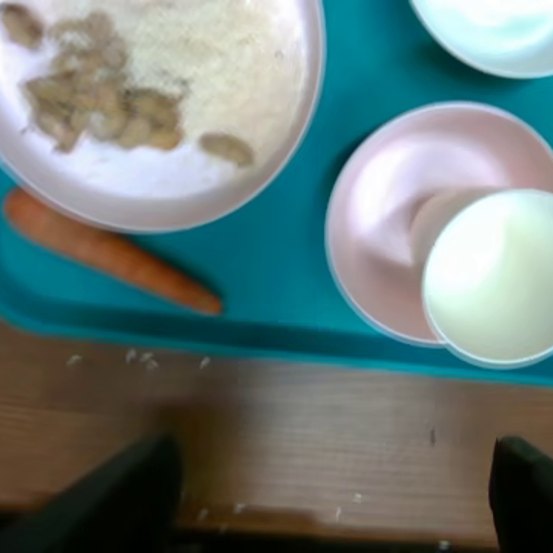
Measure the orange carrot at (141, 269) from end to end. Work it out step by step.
Real span: about 12.4 cm
Opposite edges: (3, 204), (221, 307)
Apparent span = sqrt((221 - 3)^2 + (307 - 204)^2) = 241 px
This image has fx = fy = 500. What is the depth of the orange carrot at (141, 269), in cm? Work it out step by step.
Distance = focal length * real span / apparent span = 500 * 12.4 / 241 = 25.7 cm
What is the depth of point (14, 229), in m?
0.260
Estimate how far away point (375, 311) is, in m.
0.257
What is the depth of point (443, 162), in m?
0.275
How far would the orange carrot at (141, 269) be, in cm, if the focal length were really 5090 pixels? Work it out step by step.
Distance = focal length * real span / apparent span = 5090 * 12.4 / 241 = 261.9 cm
